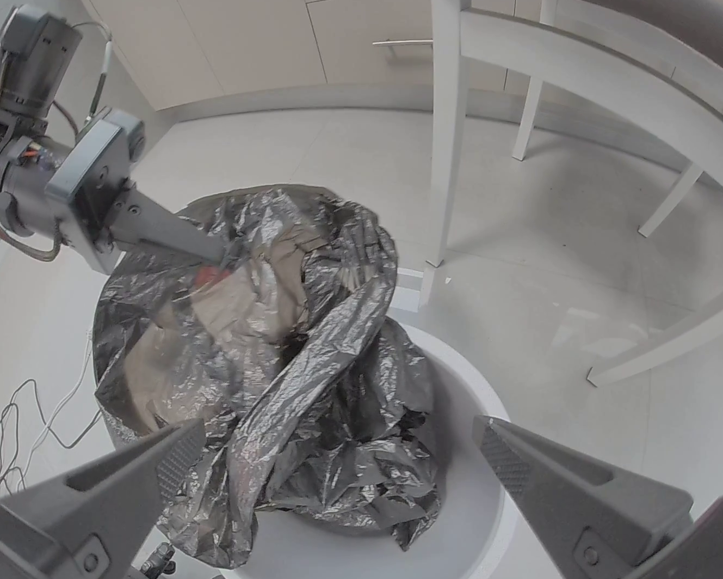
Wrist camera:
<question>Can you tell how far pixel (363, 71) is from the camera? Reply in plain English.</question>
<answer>The scene depth at pixel (363, 71) is 60.1 cm.</answer>
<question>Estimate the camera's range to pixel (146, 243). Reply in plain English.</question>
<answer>Pixel (146, 243) is at a depth of 12.8 cm.</answer>
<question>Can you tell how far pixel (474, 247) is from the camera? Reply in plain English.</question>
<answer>From the viewpoint of this photo, pixel (474, 247) is 50.2 cm away.</answer>
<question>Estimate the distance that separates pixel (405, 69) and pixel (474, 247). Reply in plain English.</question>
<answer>The segment joining pixel (405, 69) and pixel (474, 247) has a length of 46.6 cm.</answer>
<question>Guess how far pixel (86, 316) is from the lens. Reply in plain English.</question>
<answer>Along the camera's viewing axis, pixel (86, 316) is 56.0 cm out.</answer>
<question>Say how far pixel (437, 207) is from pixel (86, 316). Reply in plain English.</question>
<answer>The real-world distance between pixel (437, 207) and pixel (86, 316) is approximately 89.4 cm.</answer>
